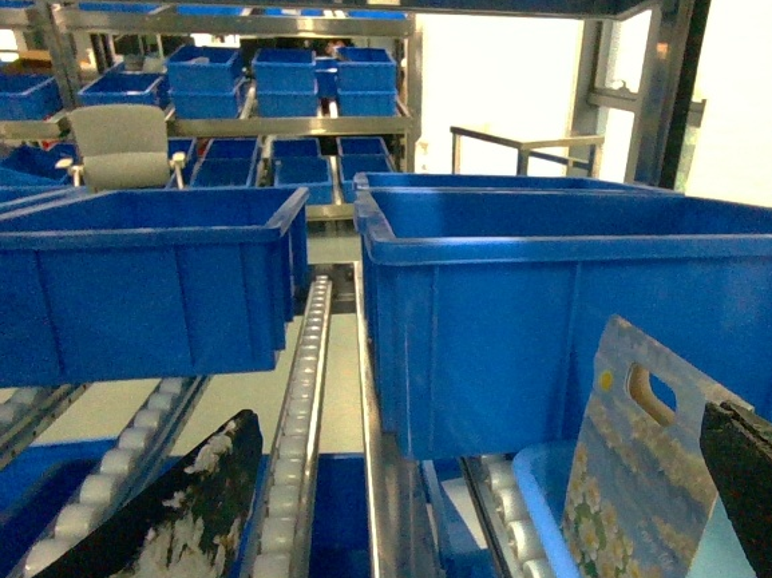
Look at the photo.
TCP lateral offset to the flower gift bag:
right by 9.2 centimetres
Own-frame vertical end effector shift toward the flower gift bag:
down
